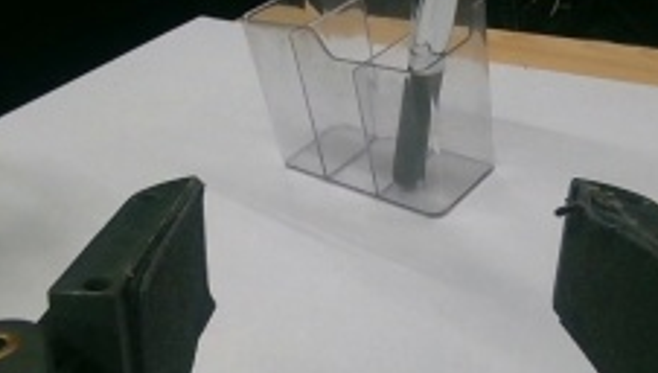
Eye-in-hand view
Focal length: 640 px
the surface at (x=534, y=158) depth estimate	36.5 cm
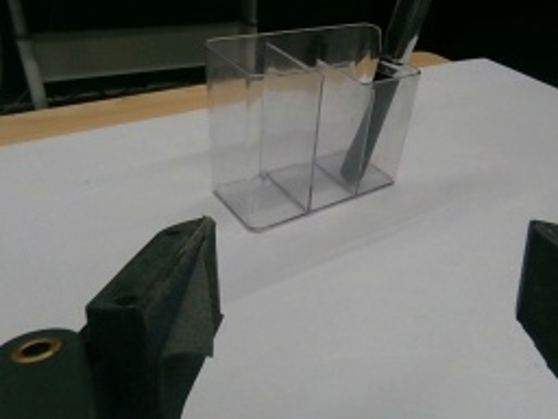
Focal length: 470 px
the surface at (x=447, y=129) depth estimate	44.4 cm
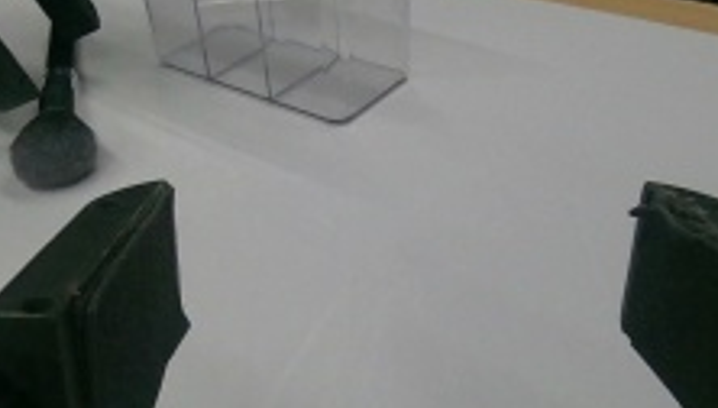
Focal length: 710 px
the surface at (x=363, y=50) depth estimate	30.8 cm
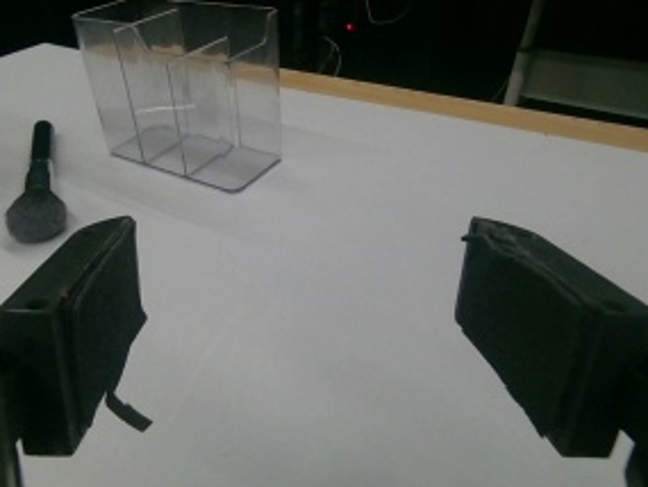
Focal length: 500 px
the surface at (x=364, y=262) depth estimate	26.7 cm
